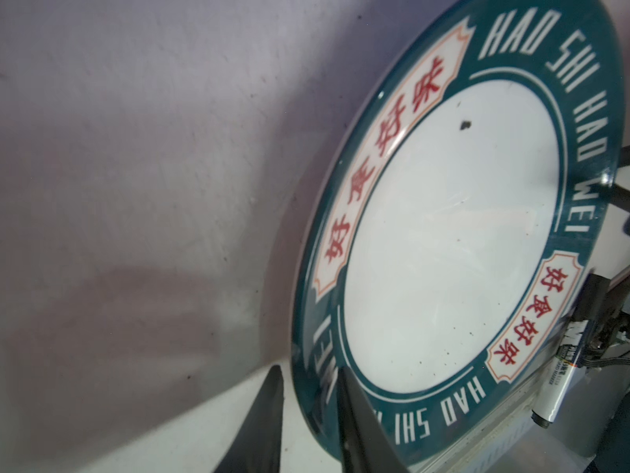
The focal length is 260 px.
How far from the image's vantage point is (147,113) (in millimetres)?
62

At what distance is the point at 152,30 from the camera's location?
5.7 cm

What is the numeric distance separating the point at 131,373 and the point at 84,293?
0.095ft

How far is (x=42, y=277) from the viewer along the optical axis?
0.063m

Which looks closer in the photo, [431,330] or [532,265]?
[431,330]

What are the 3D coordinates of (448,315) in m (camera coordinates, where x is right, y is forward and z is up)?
(0.070, 0.142, -0.039)

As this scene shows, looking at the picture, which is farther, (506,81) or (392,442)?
(392,442)

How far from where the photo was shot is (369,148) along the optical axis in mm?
72

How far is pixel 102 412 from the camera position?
0.265 ft

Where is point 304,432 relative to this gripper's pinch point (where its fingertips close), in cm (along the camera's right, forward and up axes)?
(-0.2, 3.3, -3.8)

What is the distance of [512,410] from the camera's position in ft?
0.840

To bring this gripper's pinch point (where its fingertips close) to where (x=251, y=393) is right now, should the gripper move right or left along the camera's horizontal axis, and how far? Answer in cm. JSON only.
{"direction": "left", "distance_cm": 2.3}

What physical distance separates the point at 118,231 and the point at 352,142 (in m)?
0.063

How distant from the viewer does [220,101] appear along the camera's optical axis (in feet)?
0.222

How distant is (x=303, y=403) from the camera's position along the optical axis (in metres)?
0.085

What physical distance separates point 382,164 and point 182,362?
0.090m

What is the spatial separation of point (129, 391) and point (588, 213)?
23.5 centimetres

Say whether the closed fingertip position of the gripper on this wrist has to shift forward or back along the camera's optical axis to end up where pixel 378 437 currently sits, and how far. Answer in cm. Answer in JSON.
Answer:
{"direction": "back", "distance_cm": 3.1}

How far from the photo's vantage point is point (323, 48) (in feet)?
0.248

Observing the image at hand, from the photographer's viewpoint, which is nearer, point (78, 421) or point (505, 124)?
point (78, 421)

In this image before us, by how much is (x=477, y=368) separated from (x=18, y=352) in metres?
0.210

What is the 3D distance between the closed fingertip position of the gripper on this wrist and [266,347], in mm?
20

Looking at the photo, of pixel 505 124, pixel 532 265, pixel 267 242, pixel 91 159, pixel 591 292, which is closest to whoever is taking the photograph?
pixel 91 159

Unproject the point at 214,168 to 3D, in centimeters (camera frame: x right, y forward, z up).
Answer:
(-2.8, 7.2, 1.8)

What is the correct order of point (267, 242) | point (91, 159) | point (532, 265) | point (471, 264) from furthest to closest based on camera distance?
point (532, 265) → point (471, 264) → point (267, 242) → point (91, 159)

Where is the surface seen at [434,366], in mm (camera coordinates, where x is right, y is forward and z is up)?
(67, 151, -68)

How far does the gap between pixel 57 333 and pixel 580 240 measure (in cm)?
24.6
